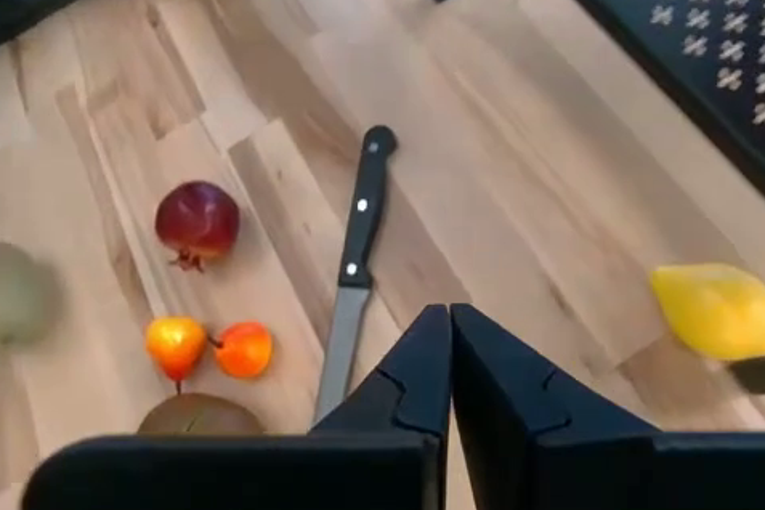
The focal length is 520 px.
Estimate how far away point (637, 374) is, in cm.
26.6
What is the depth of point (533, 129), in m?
0.323
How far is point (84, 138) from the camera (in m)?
0.391
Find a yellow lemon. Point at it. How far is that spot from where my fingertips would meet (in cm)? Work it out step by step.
Where the fingertips would meet: at (457, 322), depth ≈ 10.9 cm
Yellow lemon: at (719, 303), depth ≈ 23.7 cm
Forward = object depth - fingertip depth = 23.7 - 10.9 = 12.8 cm
Right of the fingertips ≈ 13.3 cm
Down from the fingertips ≈ 1.4 cm
Distance = sqrt(forward^2 + right^2 + down^2) = sqrt(12.8^2 + 13.3^2 + 1.4^2) = 18.5 cm
